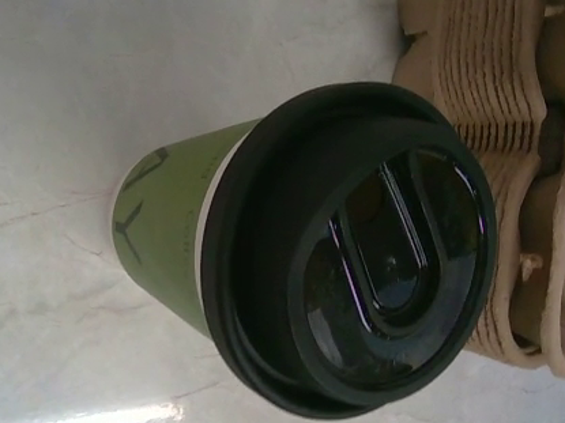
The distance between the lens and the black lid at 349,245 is 0.121 m.
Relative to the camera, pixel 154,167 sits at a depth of 0.189 m.
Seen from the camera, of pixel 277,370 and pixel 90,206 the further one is pixel 90,206.
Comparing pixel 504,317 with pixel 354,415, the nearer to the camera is pixel 354,415.
